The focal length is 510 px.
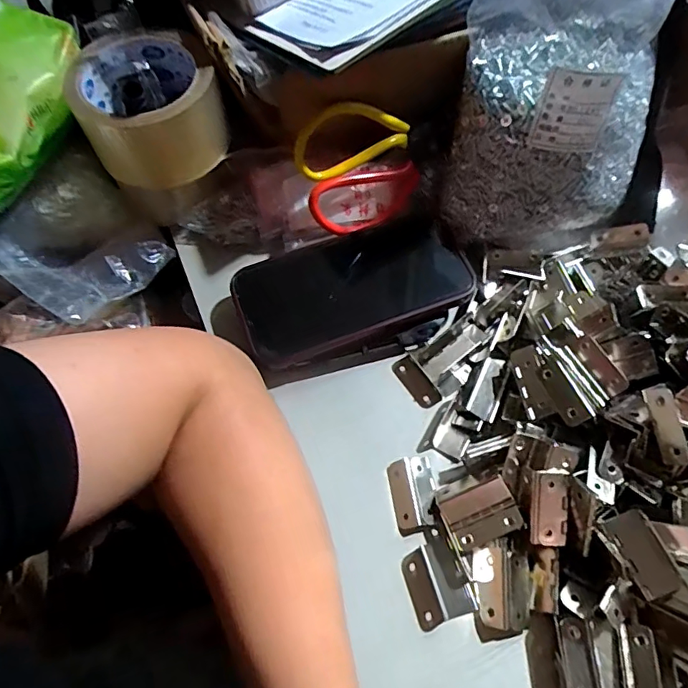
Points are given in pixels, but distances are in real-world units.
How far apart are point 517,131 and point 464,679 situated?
322 mm

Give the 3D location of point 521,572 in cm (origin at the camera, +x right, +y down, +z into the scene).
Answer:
(10.0, 12.9, 29.1)

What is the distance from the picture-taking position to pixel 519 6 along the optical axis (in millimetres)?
321

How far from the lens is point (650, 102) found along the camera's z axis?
33.2 cm

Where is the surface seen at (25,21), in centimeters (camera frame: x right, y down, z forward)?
(-21.3, -21.6, 34.5)

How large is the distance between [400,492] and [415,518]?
0.056 ft

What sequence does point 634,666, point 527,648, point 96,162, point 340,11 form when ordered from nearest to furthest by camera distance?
point 634,666 < point 527,648 < point 340,11 < point 96,162

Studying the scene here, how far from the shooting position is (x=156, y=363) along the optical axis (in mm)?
263

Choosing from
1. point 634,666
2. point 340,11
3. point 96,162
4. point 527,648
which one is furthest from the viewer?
point 96,162

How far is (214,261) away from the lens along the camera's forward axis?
1.313ft

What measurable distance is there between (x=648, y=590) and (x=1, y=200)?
1.498 feet

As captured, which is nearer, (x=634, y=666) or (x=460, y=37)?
(x=634, y=666)

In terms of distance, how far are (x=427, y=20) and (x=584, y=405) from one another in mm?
249

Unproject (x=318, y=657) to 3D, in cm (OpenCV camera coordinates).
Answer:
(-1.2, 15.1, 24.8)

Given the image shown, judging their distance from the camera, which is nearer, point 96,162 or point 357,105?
point 357,105

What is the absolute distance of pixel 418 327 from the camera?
1.182 ft

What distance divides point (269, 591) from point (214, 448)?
0.245 ft

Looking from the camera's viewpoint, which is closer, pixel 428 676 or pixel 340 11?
pixel 428 676

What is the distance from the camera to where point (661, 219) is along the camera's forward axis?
0.390 meters

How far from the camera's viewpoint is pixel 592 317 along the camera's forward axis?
32.7 cm

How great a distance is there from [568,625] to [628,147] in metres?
0.297

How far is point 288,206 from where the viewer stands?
394mm

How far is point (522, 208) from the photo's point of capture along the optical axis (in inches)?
14.14
